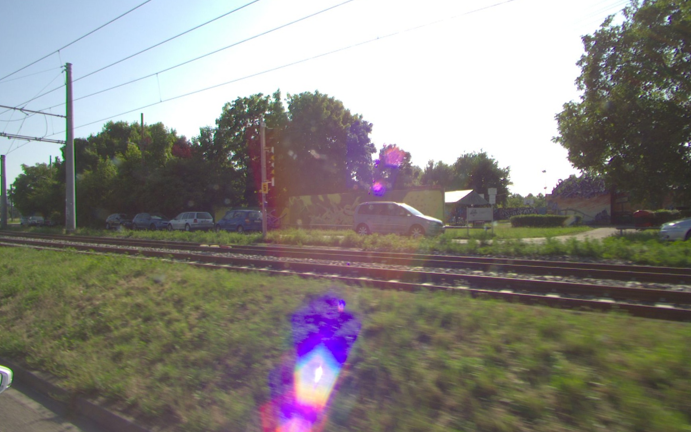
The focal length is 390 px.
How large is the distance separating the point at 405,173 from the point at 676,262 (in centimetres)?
4634

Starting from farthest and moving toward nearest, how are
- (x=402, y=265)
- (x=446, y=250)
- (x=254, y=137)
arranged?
(x=254, y=137), (x=446, y=250), (x=402, y=265)

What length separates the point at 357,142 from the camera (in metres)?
43.6

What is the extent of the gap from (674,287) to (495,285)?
262cm

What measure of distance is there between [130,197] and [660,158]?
41401 mm

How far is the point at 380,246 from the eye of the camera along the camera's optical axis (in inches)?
475

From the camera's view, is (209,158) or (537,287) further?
(209,158)

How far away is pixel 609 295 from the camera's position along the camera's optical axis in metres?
5.28

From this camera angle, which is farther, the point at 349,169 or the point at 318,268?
the point at 349,169

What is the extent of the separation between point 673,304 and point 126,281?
742 centimetres

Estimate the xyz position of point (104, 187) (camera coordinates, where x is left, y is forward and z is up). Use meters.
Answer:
(25.14, 41.38, 2.89)

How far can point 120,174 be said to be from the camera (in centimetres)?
3665

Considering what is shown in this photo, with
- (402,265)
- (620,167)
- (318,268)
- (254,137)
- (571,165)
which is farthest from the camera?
(254,137)

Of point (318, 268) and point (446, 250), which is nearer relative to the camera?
point (318, 268)

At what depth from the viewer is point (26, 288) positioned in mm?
5972

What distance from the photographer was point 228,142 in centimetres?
3919

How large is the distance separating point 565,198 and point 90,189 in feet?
161

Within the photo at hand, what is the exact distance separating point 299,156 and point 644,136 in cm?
2939

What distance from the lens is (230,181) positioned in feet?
121

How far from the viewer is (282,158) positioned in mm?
46582

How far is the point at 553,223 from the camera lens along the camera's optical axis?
34238mm

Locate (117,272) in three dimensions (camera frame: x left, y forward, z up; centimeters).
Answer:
(358, 623, -86)

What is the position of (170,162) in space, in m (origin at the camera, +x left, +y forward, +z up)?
(16.02, 36.15, 4.67)
